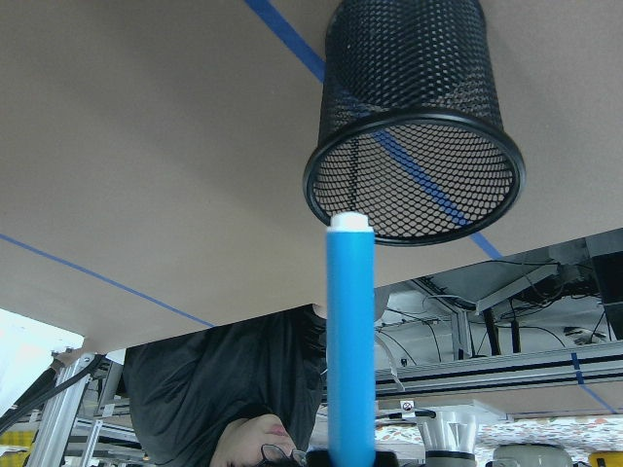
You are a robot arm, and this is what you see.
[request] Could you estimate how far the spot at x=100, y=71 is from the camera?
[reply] About 27.5 cm.
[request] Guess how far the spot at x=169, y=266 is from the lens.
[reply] About 51.7 cm.
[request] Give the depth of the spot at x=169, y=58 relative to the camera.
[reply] About 26.3 cm.
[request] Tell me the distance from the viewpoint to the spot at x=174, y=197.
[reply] About 38.8 cm.
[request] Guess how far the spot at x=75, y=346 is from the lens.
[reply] About 86.1 cm.
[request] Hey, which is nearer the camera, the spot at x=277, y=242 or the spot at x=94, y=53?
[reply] The spot at x=94, y=53.
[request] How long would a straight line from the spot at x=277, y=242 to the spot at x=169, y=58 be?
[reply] About 21.7 cm.
